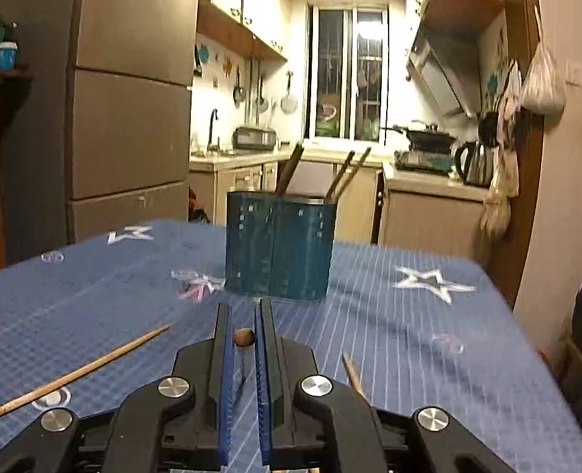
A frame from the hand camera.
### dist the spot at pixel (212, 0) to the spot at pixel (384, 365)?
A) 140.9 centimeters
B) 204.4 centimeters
B

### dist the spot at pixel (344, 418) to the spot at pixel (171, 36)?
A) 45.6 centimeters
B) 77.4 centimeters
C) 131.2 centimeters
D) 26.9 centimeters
C

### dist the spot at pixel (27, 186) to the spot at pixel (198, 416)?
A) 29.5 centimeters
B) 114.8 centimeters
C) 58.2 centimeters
B

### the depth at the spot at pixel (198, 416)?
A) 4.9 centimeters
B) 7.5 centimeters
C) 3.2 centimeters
B

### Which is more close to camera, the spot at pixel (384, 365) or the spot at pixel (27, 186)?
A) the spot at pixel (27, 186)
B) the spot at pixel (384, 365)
B

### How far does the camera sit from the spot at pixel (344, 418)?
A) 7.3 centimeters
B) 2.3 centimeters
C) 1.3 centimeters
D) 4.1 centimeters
A

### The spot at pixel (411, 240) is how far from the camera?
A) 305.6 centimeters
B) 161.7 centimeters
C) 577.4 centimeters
B

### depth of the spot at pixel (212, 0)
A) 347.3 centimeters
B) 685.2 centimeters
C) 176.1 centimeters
C

